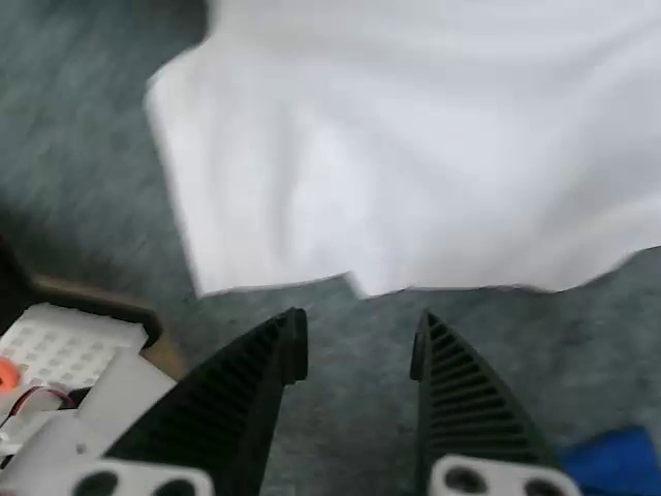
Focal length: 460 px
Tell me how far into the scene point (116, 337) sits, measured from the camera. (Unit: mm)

roughly 227mm

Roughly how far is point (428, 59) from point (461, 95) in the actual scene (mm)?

roughly 20mm

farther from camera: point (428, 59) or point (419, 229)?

point (419, 229)

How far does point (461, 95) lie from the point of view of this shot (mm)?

roughly 192mm

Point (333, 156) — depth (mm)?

roughly 203mm

